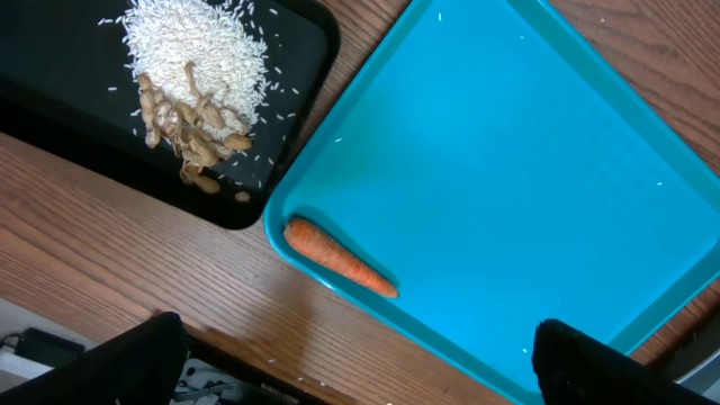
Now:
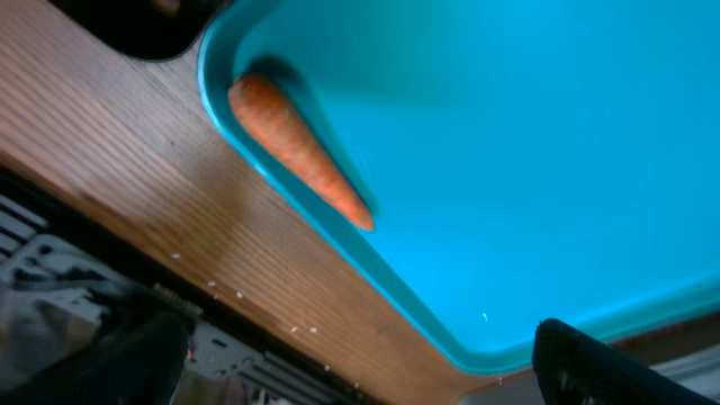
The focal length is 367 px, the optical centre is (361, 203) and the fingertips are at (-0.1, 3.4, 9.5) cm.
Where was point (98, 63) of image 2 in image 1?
[211, 241]
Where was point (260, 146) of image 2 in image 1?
[308, 258]
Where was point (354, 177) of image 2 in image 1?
[374, 263]
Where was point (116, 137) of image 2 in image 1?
[224, 282]
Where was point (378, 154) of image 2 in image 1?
[382, 242]
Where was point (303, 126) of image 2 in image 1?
[330, 239]
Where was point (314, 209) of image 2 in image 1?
[355, 293]
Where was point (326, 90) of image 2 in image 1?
[340, 212]
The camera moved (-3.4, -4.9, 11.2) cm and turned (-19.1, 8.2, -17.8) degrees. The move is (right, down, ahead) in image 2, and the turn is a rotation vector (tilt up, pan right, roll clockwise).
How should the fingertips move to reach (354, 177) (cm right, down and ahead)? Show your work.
Match in image 1: (374, 263)
Lens distortion: small
With the camera's turn undone = (374, 263) rotated by (19.1, -8.2, 17.8) degrees = (322, 134)
Disparity in y = 134 − 177 = -43 px
Pixels from centre = 134 − 203 = -69 px
Depth = (focal length × move down − pixels from centre × move ahead) / disparity = (367 × (-4.9) − (-69) × 11.2) / (-43) = (-1798.3 − (-772.8)) / (-43) = -1025.5 / (-43) = 23.8 cm
Right of the camera = (x − centre x) × depth / focal length = (354 − 361) × 23.8 / 367 = -0.5 cm
Down from the camera = (y − centre y) × depth / focal length = (177 − 203) × 23.8 / 367 = -1.7 cm
From the fingertips = (right, down, depth) − fingertips = (-0.5, -1.7, 23.8) − (-0.1, 3.4, 9.5) = (-0.4, -5.1, 14.3) cm
Between the fingers? no
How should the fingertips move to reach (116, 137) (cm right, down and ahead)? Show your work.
Match in image 1: (224, 282)
Lens distortion: small
With the camera's turn undone = (224, 282) rotated by (19.1, -8.2, 17.8) degrees = (160, 103)
Disparity in x = 160 − 116 = 44 px
Pixels from centre = 160 − 361 = -201 px
Depth = (focal length × move right − pixels from centre × move ahead) / disparity = (367 × (-3.4) − (-201) × 11.2) / 44 = (-1247.8 − (-2251.2)) / 44 = 1003.4 / 44 = 22.8 cm
Right of the camera = (x − centre x) × depth / focal length = (116 − 361) × 22.8 / 367 = -15.2 cm
Down from the camera = (y − centre y) × depth / focal length = (137 − 203) × 22.8 / 367 = -4.1 cm
From the fingertips = (right, down, depth) − fingertips = (-15.2, -4.1, 22.8) − (-0.1, 3.4, 9.5) = (-15.1, -7.5, 13.3) cm
Between the fingers? no
